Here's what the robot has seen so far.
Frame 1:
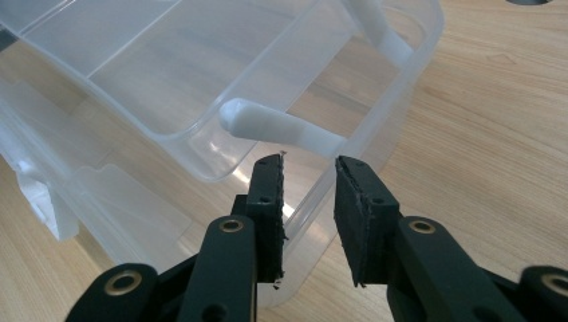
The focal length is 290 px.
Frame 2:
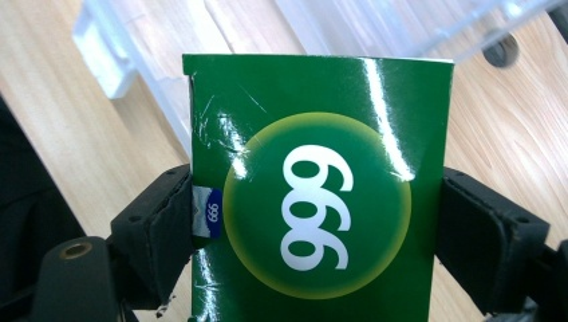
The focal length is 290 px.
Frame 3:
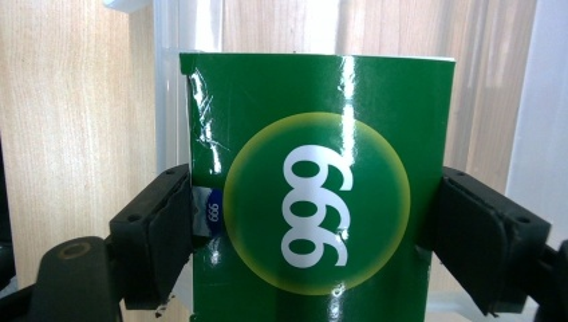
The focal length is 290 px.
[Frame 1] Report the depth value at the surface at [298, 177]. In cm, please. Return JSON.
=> {"value_cm": 22.3}
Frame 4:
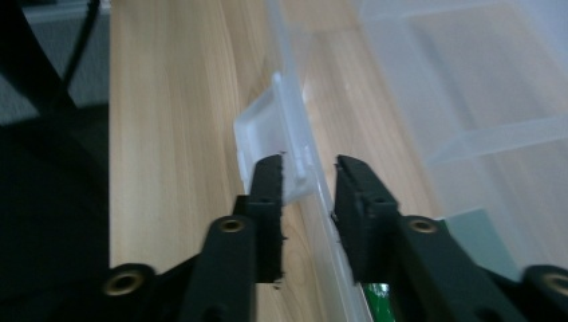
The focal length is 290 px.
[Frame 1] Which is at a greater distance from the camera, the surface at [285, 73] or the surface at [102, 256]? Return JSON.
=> {"value": "surface at [285, 73]"}
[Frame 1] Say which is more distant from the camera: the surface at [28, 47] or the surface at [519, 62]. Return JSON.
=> {"value": "surface at [28, 47]"}
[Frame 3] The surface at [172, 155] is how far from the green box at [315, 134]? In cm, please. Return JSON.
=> {"value_cm": 14.6}
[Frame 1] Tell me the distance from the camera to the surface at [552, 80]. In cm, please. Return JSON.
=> {"value_cm": 22.4}
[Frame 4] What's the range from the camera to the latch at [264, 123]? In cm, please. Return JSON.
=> {"value_cm": 17.9}
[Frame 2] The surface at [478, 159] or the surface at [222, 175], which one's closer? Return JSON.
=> {"value": "surface at [222, 175]"}
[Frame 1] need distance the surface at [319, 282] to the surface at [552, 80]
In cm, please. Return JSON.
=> {"value_cm": 23.5}
